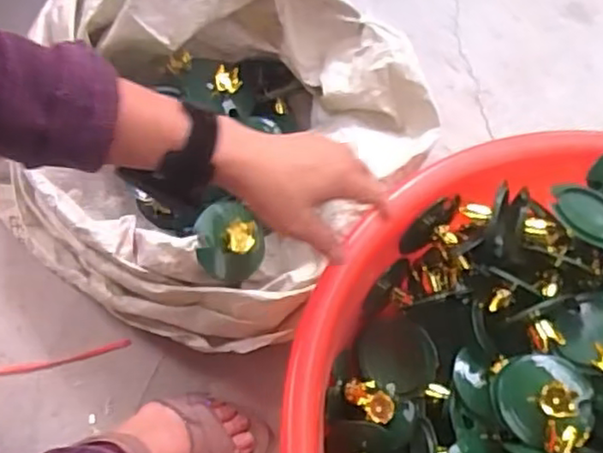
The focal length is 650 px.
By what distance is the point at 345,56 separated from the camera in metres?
0.66

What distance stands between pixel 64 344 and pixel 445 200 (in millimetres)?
432

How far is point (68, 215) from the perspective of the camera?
0.60m

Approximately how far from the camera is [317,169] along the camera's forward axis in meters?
0.45

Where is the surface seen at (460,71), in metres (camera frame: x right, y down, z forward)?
(0.212, -0.210, 0.922)

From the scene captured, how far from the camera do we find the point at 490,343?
0.61 meters

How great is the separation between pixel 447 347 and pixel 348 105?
0.25 m

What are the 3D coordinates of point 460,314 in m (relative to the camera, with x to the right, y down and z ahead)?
(0.144, 0.083, 0.620)

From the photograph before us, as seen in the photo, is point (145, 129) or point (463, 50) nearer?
point (145, 129)

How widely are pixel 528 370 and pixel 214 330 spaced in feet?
0.93

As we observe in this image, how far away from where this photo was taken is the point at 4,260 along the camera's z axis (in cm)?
70.0

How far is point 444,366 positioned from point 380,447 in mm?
100

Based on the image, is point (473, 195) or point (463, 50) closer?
point (473, 195)

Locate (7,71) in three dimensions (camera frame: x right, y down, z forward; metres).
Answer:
(-0.163, -0.086, 0.347)

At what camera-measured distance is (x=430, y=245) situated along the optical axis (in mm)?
674

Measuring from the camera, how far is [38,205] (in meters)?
0.67

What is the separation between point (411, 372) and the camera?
647 mm

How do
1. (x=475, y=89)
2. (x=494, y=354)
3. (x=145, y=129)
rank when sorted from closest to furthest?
(x=145, y=129), (x=494, y=354), (x=475, y=89)

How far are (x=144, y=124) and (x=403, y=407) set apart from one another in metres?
0.44

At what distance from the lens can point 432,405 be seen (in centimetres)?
63.6

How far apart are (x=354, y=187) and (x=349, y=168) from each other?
0.01 meters

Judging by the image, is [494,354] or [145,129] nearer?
[145,129]

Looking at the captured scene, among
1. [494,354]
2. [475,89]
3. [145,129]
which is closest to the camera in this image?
[145,129]
